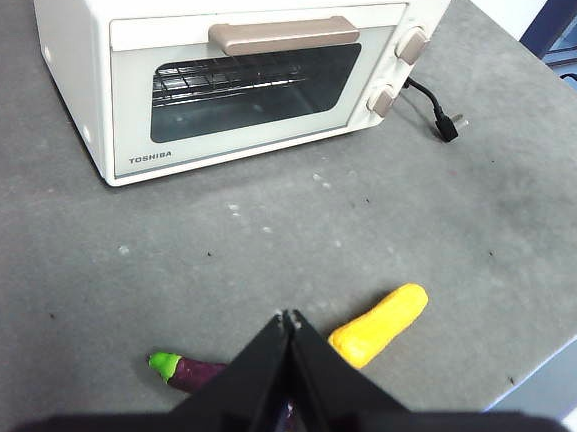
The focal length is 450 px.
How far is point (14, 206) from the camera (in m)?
0.427
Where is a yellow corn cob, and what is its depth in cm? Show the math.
Position in the image: (359, 340)
Endpoints: (371, 310), (395, 336)
Size in pixels = sqrt((395 - 371)^2 + (336 - 310)^2) = 35 px
Physical size ≈ 3.3 cm
Distance = focal length * physical size / size in pixels = 450 * 3.3 / 35 = 42.4 cm
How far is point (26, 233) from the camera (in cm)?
41.5
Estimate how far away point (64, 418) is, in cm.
5.6
